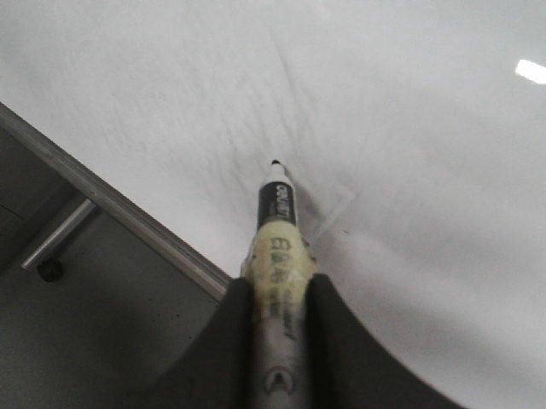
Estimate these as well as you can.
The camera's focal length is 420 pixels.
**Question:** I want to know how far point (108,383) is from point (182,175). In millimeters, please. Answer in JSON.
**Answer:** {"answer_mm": 1002}

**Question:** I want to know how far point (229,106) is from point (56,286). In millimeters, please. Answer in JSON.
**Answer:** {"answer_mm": 1194}

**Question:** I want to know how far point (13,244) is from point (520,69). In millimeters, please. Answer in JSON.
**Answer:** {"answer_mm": 1365}

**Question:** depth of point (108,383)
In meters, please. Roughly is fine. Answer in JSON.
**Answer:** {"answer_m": 1.04}

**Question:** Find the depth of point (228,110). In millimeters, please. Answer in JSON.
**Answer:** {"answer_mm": 208}

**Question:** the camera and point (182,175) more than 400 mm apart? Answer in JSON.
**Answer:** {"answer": false}

